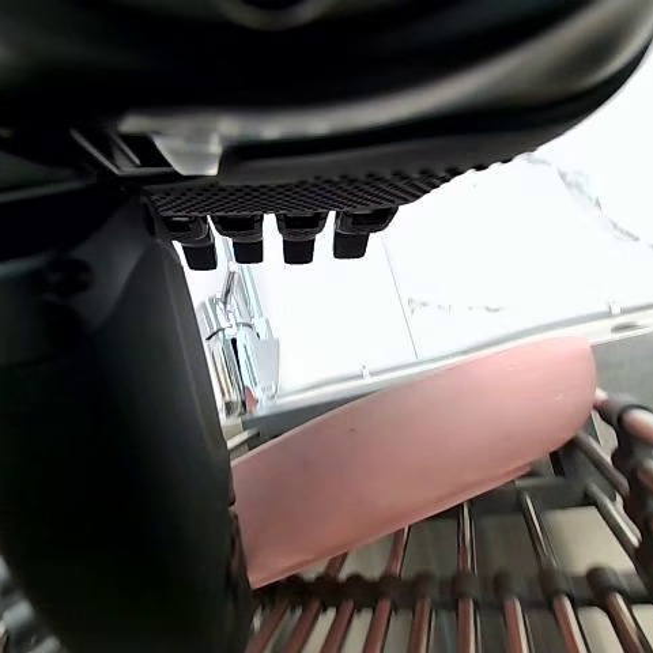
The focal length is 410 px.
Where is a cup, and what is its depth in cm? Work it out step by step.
Pixel: (411, 450)
Edge pixels: (387, 388), (440, 510)
Span in pixels = √((440 − 387)² + (510 − 388)²) = 133 px
Physical span ≈ 3.8 cm
Distance = focal length × physical span ÷ span in pixels = 410 × 3.8 ÷ 133 = 11.7 cm
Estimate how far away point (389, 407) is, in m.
0.120
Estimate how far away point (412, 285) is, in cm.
40.2
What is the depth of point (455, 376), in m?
0.123
